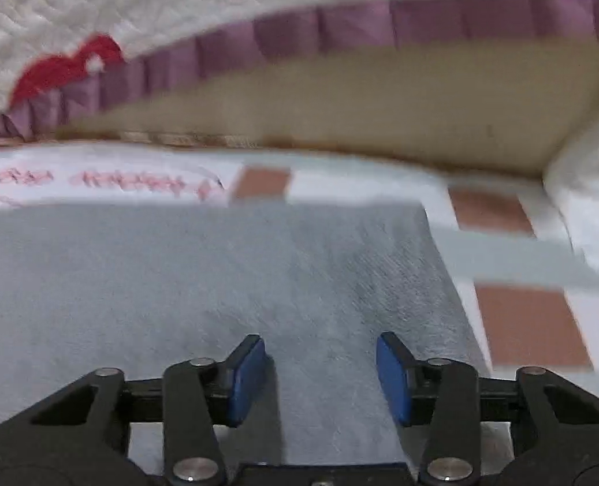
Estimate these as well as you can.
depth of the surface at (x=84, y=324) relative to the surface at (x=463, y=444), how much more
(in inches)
approximately 4.3 in

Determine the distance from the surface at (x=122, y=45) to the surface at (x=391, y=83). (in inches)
approximately 10.8 in

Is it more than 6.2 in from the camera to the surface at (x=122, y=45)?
yes

